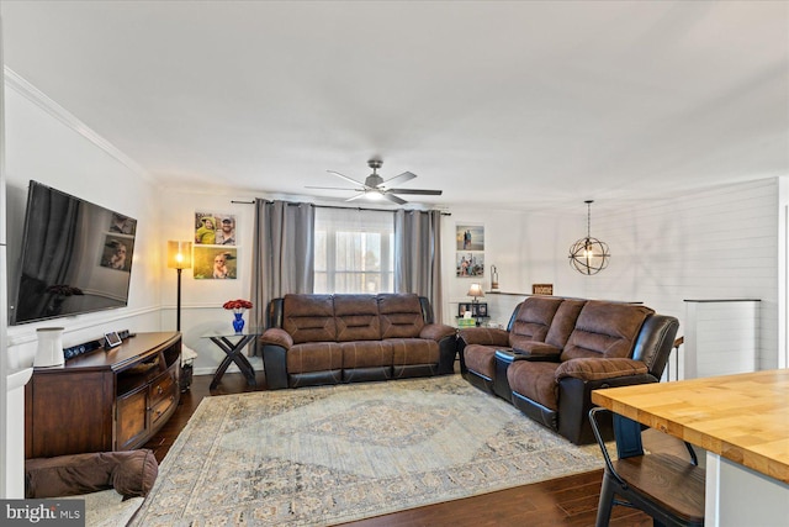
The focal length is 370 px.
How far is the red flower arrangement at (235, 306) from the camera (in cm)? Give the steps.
Opposite edges: (222, 305), (252, 305)
Physical span ~ 38.4 cm
Apparent span = 252 - 222 = 30 px
Depth = focal length * physical span / apparent span = 370 * 38.4 / 30 = 473.6 cm
